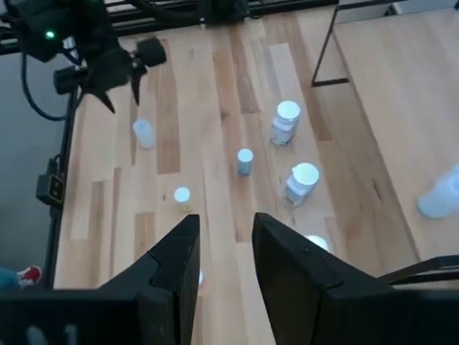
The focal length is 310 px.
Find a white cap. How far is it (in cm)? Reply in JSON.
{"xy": [305, 172], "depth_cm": 48.1}
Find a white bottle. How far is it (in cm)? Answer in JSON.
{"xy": [286, 119], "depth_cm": 53.1}
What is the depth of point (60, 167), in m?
0.636
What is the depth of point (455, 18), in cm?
49.1
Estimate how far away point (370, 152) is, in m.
0.574
